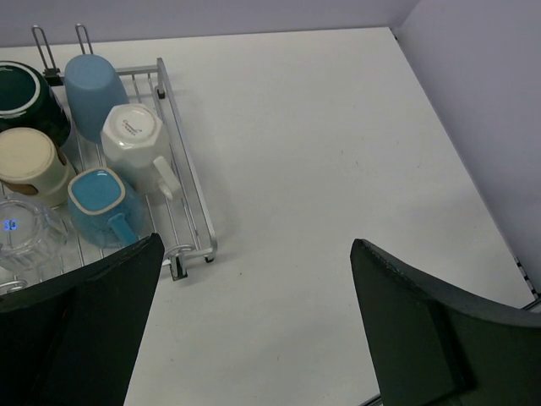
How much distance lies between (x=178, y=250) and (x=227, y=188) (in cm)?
16.9

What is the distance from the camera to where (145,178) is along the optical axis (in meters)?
0.40

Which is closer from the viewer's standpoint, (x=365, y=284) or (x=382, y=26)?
(x=365, y=284)

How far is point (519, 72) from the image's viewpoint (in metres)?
0.63

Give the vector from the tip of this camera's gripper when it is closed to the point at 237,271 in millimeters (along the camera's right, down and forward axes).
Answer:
(-43, 83, 356)

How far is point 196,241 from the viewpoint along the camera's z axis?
50.3 cm

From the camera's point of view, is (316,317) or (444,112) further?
(444,112)

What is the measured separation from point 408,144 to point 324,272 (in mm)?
352

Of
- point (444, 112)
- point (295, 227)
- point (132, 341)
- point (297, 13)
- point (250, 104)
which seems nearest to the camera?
point (132, 341)

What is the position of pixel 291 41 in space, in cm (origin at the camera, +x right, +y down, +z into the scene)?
(4.7, -35.0, 70.2)

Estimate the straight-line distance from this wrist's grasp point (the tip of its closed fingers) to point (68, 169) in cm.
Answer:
34.7

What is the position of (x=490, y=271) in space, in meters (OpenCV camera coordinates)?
(0.440, 0.132, 0.650)

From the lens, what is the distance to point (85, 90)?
1.232 ft

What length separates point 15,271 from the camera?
0.34 meters

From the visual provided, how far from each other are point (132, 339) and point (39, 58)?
592 mm

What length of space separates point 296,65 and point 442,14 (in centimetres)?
36.5

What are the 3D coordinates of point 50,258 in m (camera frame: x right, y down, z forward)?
(-0.231, 0.056, 0.345)

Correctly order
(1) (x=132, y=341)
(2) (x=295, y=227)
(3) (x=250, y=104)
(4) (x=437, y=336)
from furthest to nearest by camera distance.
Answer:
(3) (x=250, y=104), (2) (x=295, y=227), (1) (x=132, y=341), (4) (x=437, y=336)

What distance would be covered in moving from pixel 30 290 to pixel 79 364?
23 millimetres

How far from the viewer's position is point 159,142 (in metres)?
0.38

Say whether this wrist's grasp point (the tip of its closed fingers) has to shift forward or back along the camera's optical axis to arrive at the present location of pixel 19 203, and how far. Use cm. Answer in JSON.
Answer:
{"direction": "forward", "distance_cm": 18.2}

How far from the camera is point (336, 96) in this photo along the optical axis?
2.251 feet

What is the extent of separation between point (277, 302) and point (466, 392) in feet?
1.49

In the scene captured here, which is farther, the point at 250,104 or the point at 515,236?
the point at 515,236

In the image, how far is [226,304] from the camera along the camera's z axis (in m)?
0.48

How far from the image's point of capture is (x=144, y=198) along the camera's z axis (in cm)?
49.9

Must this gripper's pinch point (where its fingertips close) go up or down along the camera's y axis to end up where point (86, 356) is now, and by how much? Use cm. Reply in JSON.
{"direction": "down", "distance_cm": 2.4}
